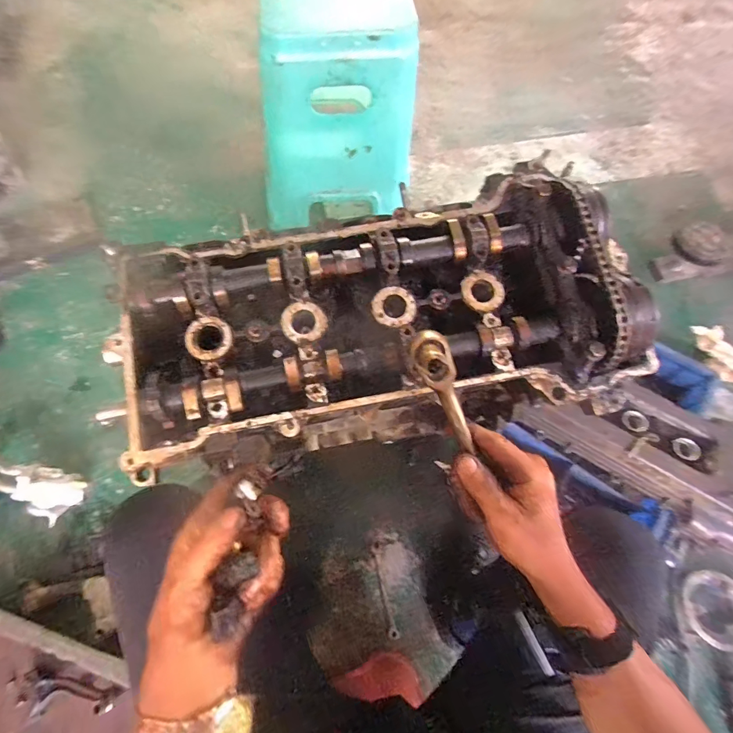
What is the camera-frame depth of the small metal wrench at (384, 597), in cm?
74.7
